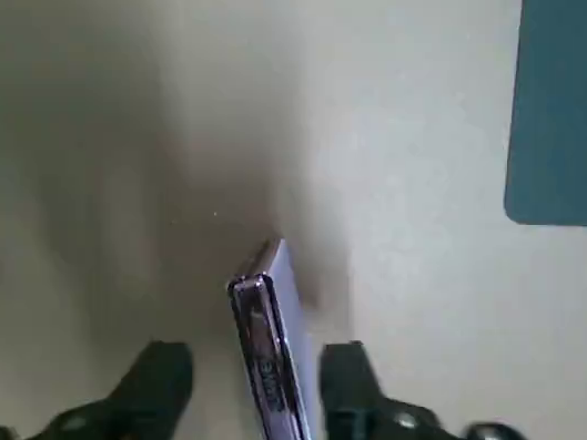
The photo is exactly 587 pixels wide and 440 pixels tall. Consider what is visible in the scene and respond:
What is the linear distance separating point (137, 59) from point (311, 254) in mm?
131

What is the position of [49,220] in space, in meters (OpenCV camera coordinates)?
(-0.128, 0.000, 0.221)

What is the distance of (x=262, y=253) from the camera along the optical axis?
17.9 cm

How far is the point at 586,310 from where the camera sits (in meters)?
0.223

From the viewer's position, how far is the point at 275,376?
138mm

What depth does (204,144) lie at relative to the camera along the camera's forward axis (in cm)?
21.6

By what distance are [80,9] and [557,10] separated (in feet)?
0.761

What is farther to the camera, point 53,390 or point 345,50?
point 53,390

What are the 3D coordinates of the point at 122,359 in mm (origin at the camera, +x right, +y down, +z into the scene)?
(-93, 76, 229)

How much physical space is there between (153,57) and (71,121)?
54 mm

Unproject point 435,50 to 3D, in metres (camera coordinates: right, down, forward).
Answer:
(0.069, -0.083, 0.210)

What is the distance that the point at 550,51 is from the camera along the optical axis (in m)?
0.209

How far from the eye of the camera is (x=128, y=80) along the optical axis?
21.3cm

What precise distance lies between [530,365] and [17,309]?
10.88 inches

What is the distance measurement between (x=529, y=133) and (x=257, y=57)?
0.139 metres

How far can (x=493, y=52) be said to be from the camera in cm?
21.0

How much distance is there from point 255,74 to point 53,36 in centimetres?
10.3

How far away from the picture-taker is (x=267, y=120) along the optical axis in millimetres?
215

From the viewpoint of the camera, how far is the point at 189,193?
219 mm
